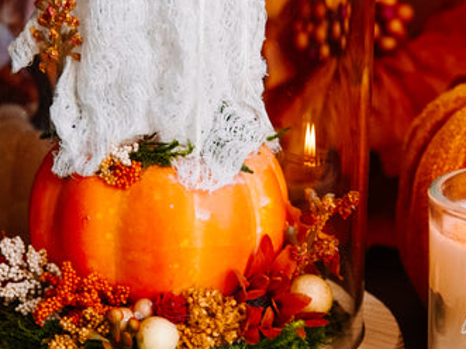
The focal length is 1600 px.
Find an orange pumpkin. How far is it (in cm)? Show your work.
Location: (159, 225)
Endpoints: (30, 228), (283, 223)
Size in pixels = sqrt((283 - 30)**2 + (228 - 223)**2) = 253 px
Physical size ~ 6.9 cm
Depth = focal length * physical size / size in pixels = 1600 * 6.9 / 253 = 43.6 cm
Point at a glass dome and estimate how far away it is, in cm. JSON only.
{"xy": [158, 73], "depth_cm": 43.6}
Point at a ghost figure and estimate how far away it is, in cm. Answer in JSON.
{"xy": [166, 35], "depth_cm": 43.4}
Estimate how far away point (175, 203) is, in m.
0.430
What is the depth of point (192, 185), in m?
0.432
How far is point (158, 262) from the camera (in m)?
0.431
